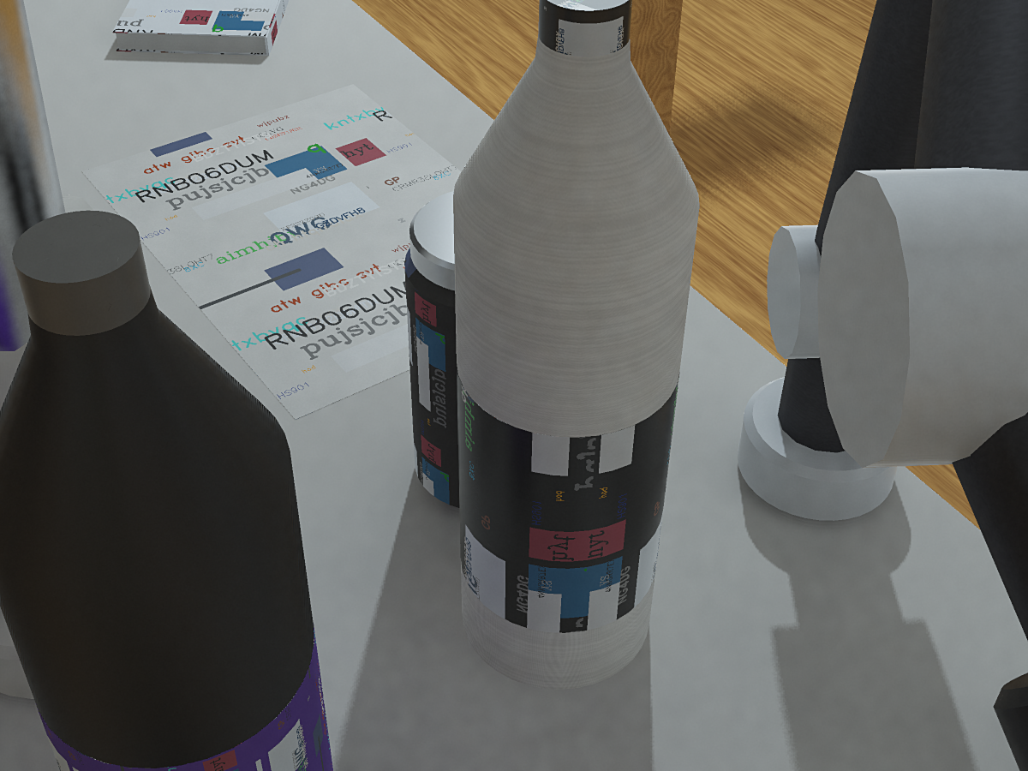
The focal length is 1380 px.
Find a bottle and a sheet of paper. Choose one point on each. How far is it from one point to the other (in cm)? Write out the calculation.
Bottle: pixel (568, 354), depth ≈ 48.4 cm
Sheet of paper: pixel (291, 236), depth ≈ 86.9 cm
Offset across the image ≈ 18.0 cm
Depth offset = 86.9 − 48.4 = 38.5 cm
Total distance = √(offset across the image² + depth offset²) = √(18.0² + 38.5²) = 42.5 cm
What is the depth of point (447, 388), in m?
0.637
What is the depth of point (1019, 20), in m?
0.302
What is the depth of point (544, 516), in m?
0.540
